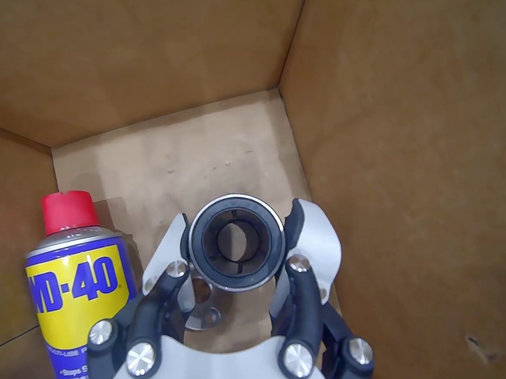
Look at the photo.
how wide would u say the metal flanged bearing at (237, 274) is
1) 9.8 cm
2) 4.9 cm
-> 2
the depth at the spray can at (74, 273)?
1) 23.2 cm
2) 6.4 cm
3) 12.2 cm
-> 3
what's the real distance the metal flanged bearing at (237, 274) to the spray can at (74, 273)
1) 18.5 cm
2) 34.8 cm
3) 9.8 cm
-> 3
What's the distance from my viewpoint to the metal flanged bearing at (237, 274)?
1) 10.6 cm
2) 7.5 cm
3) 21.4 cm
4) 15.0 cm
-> 1
